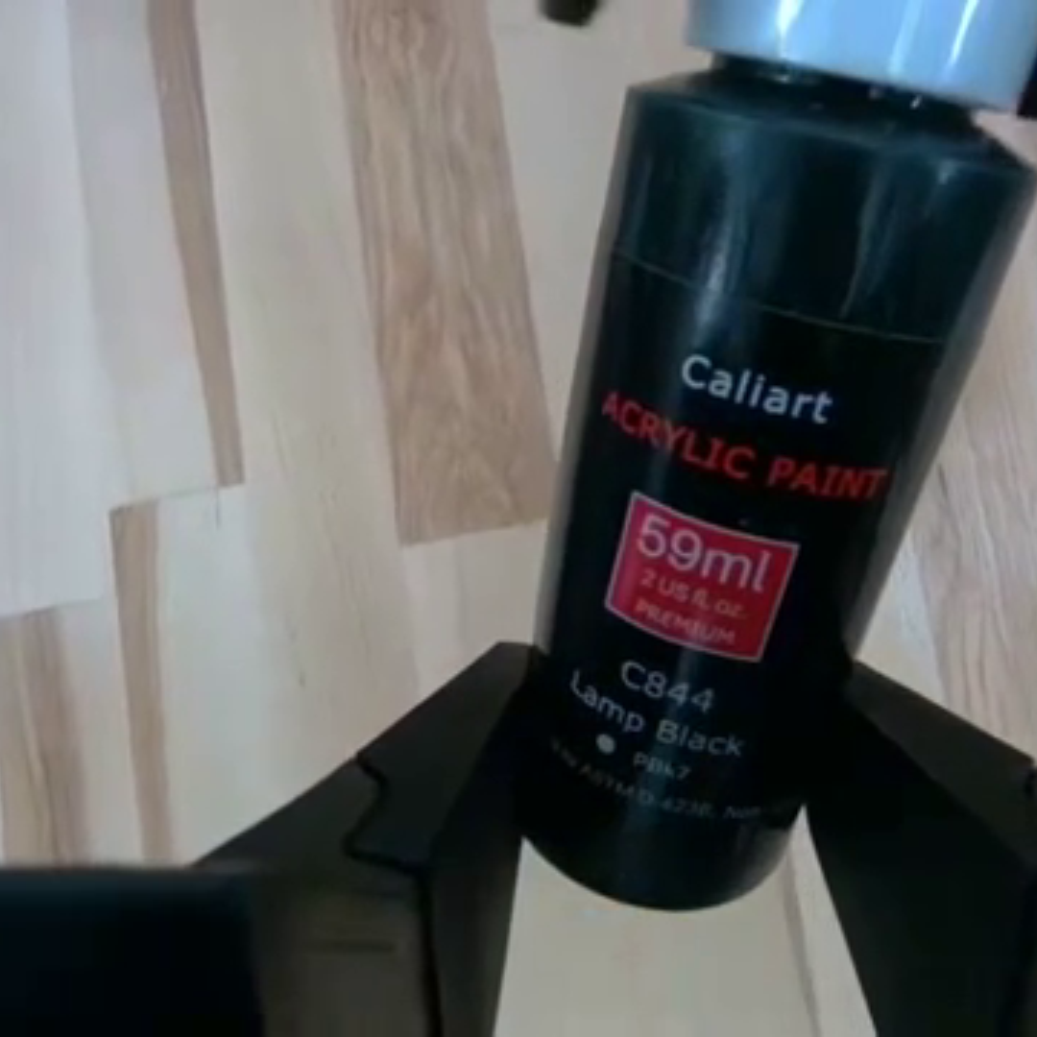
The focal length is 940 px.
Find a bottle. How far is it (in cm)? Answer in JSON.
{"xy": [819, 191], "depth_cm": 6.4}
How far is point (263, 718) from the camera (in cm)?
25.9
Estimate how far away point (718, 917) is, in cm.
23.4
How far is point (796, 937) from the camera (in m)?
0.231
